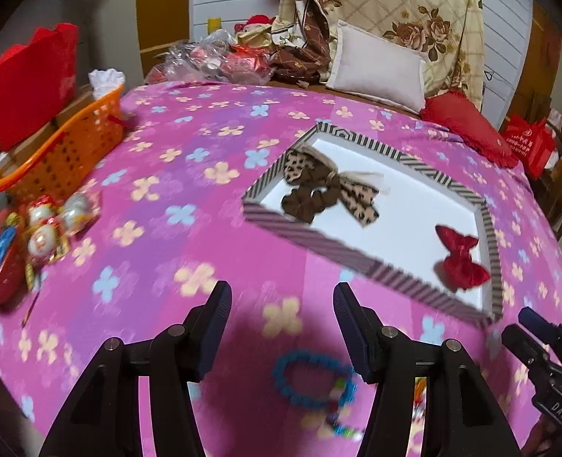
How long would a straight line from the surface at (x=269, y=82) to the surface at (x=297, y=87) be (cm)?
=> about 11.1 cm
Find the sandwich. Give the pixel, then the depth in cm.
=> not found
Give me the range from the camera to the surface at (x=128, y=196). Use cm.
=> about 26.9 cm
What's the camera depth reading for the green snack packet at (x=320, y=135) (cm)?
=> green snack packet not found
